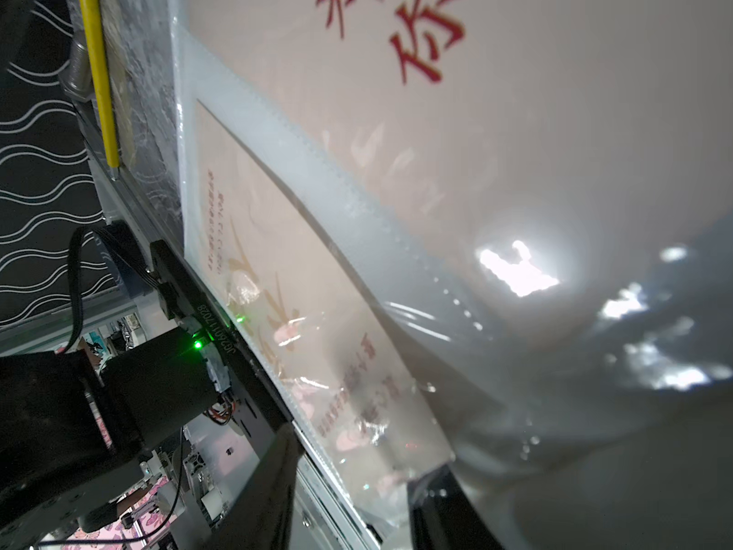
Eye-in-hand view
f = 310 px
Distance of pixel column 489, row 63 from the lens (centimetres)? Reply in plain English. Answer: Estimated at 4.8 cm.
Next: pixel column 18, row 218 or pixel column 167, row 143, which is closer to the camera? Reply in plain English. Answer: The nearer one is pixel column 167, row 143.
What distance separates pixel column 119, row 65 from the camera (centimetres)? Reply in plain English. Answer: Somewhere near 18.5 cm.
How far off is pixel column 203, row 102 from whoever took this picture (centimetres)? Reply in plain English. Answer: That's 10.9 cm.
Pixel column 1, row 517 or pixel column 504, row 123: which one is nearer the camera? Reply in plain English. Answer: Should be pixel column 504, row 123.
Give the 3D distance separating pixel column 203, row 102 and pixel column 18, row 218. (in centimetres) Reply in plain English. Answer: roughly 40.6 cm
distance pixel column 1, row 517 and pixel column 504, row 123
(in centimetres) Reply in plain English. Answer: Somewhere around 23.3 cm.
